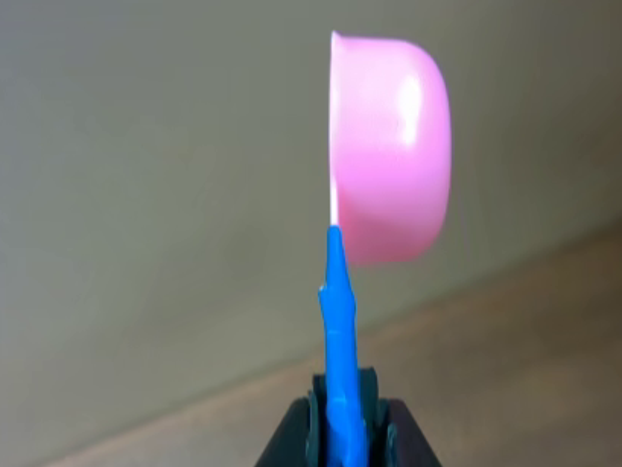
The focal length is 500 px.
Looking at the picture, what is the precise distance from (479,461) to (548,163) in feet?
1.029

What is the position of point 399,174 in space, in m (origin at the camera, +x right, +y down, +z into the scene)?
(0.025, -0.017, 0.137)

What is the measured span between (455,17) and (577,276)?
0.344 m

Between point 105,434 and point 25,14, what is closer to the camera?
point 25,14

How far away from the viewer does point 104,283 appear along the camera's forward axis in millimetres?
489

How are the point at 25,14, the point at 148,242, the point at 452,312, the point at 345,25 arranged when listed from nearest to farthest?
the point at 25,14
the point at 345,25
the point at 148,242
the point at 452,312

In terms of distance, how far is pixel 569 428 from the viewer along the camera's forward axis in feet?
1.477

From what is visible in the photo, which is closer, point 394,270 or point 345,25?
point 345,25

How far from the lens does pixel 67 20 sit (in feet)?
1.138

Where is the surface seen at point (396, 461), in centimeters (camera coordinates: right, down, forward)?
(1.2, 3.2, 6.7)

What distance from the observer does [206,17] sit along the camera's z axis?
0.361 meters

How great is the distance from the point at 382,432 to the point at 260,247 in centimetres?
42.4

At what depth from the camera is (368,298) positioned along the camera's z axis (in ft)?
1.910

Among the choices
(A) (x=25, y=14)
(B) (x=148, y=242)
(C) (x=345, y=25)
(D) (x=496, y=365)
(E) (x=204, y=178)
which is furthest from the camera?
(D) (x=496, y=365)

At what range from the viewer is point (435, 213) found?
0.142 m

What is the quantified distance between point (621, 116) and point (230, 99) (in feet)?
1.305

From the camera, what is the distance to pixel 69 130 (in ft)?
1.287

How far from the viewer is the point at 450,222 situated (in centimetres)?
53.3

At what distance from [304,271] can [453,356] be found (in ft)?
0.642

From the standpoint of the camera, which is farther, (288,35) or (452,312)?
(452,312)

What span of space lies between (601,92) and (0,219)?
0.560 meters

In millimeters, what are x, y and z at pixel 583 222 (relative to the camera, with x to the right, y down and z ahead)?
(333, -13, 577)

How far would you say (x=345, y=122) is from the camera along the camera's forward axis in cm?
13.8
